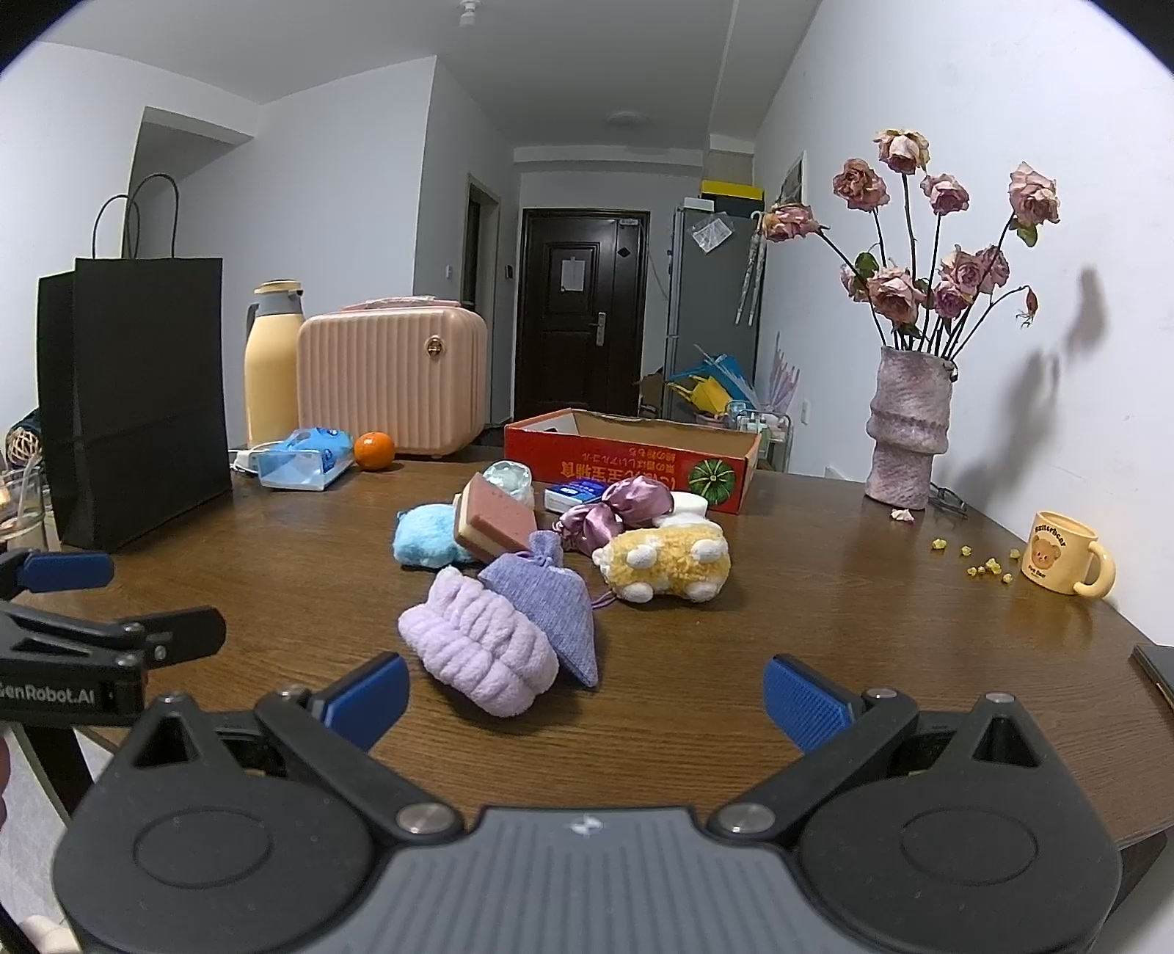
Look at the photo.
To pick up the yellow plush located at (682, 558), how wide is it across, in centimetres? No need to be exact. 5 centimetres.
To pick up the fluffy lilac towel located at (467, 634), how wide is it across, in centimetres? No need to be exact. 6 centimetres.
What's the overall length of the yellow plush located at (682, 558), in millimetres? 98 millimetres.
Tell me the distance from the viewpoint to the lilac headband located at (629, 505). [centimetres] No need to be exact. 50 centimetres.
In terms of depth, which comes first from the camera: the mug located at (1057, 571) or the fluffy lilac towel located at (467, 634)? The fluffy lilac towel.
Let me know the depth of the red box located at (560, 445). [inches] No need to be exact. 28 inches.
